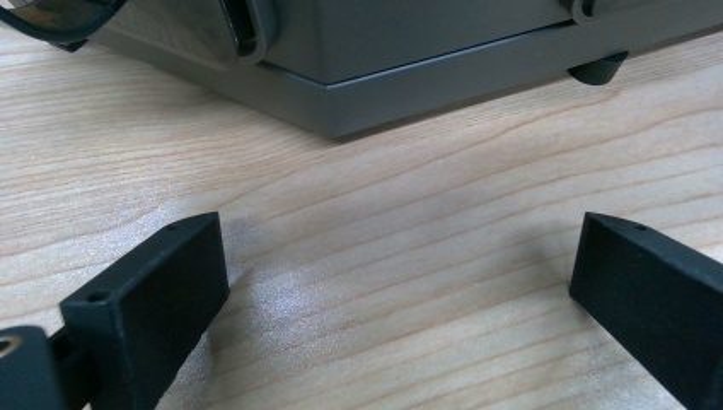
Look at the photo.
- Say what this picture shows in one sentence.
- It shows my open black gripper fingers over a light wood-grain surface, with the bottom edge of a dark grey boxy object at the top.
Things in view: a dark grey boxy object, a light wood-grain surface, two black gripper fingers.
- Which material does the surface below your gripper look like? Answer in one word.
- Wood
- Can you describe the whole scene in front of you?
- I'm looking down at a pale wooden surface with a wavy grain, and my two black gripper fingers are open at the left and right edges. At the top is the lower part of a dark grey, box-like object with an angled corner and a small black foot. Part of something dark and curved shows in the top left corner.
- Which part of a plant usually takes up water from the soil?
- The roots
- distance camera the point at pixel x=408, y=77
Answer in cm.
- Somewhere near 8.8 cm.
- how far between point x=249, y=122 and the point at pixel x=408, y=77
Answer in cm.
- Somewhere around 5.2 cm.
